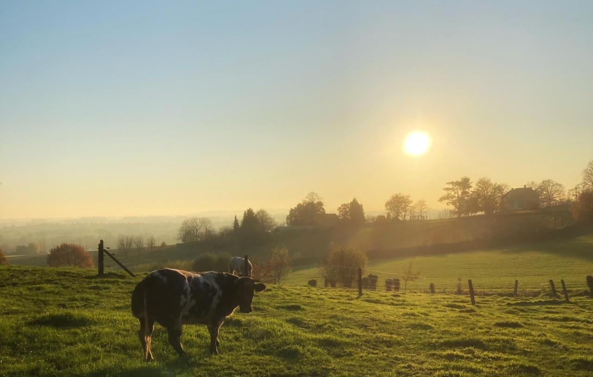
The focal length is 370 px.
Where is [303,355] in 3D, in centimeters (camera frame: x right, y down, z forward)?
(18, 459, 1017)

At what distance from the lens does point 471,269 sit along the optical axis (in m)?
55.6

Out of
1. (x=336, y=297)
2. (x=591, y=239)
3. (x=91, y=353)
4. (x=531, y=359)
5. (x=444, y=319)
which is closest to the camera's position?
(x=91, y=353)

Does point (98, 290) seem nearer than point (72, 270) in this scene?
Yes

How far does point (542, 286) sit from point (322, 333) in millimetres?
31920

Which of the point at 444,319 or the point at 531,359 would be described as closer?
the point at 531,359

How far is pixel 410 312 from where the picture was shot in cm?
1903

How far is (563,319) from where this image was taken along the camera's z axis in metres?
19.5

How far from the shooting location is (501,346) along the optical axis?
13.0m

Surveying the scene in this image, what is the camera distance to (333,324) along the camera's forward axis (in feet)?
47.6

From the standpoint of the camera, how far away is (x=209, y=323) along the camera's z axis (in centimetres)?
991

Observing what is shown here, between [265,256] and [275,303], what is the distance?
60206 millimetres

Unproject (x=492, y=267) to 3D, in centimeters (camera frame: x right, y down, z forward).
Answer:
(2951, 1184, 5578)

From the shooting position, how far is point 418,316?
18.1 meters

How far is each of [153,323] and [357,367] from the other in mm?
5357

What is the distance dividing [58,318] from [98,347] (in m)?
2.55

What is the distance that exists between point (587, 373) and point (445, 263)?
53950mm

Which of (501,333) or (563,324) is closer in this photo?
(501,333)

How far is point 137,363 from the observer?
7.98 meters

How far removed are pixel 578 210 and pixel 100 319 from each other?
89.0 metres

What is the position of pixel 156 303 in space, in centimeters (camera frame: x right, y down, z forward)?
(-320, 263, 848)

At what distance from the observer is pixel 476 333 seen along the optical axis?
1480cm

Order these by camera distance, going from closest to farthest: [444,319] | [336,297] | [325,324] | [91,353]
[91,353]
[325,324]
[444,319]
[336,297]
